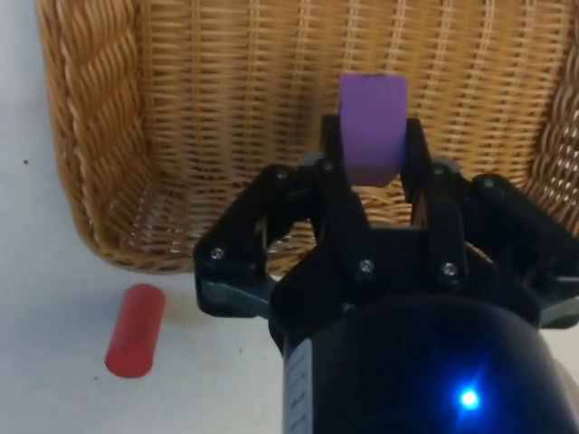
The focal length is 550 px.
<question>Tell me the distance from the viewpoint to the surface at (109, 157). [inches] Answer in JSON.</question>
<answer>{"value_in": 11.0}</answer>
<question>What is the distance between the surface at (136, 409) and the surface at (109, 157), measured point to point, in inches? Answer in JSON.</question>
<answer>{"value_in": 9.9}</answer>
<question>Is the surface at (238, 173) located more distant from the camera compared to the surface at (136, 409)? Answer in JSON.</question>
<answer>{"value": false}</answer>
<question>Distance between the surface at (244, 177) and the surface at (517, 110) please
[inches] Answer in JSON.</question>
<answer>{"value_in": 6.4}</answer>
